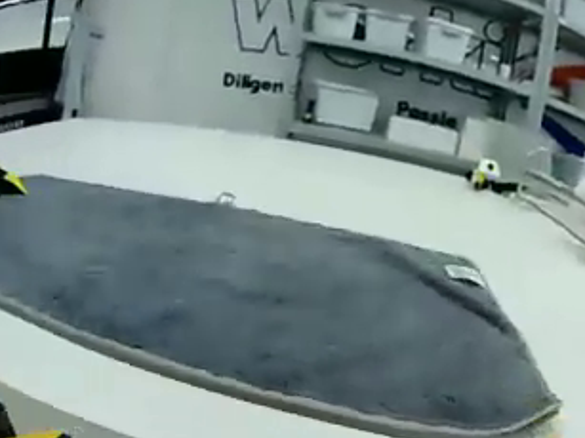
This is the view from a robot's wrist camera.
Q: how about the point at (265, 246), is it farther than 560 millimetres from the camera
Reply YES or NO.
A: NO
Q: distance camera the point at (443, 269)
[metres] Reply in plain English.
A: Seen from the camera, the point at (443, 269) lies at a depth of 0.449 metres.
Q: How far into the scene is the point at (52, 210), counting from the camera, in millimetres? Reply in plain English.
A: Looking through the camera, the point at (52, 210) is about 450 millimetres away.
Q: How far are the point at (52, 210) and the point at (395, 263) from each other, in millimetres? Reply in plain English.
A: The segment joining the point at (52, 210) and the point at (395, 263) has a length of 428 millimetres.
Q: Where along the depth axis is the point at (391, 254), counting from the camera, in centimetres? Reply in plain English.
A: In camera coordinates, the point at (391, 254) has a depth of 46.8 centimetres.
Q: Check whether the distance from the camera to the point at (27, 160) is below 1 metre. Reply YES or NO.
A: YES
